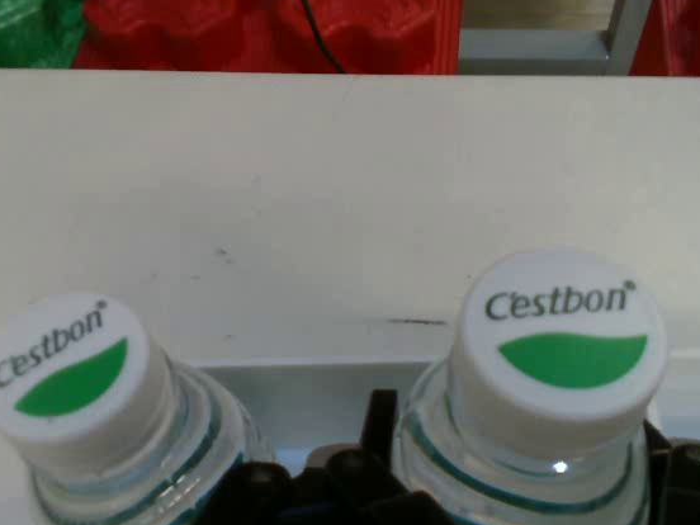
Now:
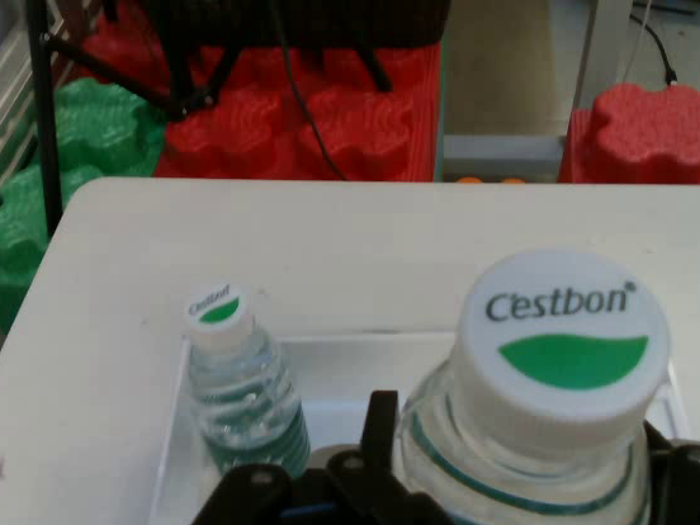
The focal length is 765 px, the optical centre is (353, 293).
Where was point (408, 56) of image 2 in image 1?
out of view
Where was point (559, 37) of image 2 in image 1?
out of view
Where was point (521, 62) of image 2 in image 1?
out of view
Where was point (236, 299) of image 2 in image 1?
[121, 335]
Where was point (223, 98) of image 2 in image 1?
out of view
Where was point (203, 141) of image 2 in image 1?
[138, 18]
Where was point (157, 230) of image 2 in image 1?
[59, 148]
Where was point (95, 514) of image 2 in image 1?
out of view
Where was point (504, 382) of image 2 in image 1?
moved
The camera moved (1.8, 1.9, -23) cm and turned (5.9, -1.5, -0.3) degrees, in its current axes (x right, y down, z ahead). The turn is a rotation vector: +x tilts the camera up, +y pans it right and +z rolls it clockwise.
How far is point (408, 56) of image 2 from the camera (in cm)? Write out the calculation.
Same point in image 1: out of view, so can't triangulate
Estimated depth ~ 86.1 cm
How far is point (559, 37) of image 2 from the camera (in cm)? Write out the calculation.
Same point in image 1: out of view, so can't triangulate
Estimated depth ~ 171.0 cm
